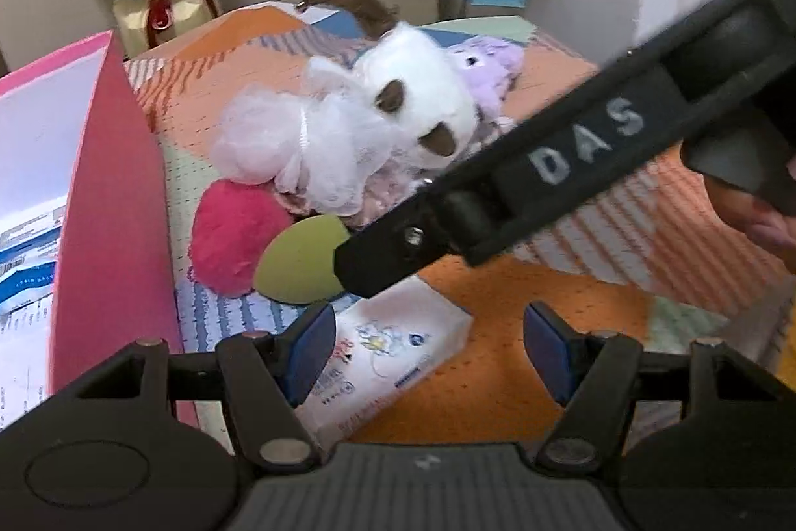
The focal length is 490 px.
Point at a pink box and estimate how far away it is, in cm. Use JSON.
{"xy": [60, 129], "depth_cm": 26.5}
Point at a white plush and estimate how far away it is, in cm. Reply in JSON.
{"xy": [406, 56], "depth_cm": 25.9}
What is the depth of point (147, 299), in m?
0.18
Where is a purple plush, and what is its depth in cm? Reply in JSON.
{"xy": [489, 65], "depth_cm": 32.9}
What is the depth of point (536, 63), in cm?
39.8
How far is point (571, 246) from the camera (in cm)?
25.2
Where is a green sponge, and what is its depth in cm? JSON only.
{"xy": [294, 270], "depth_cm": 21.7}
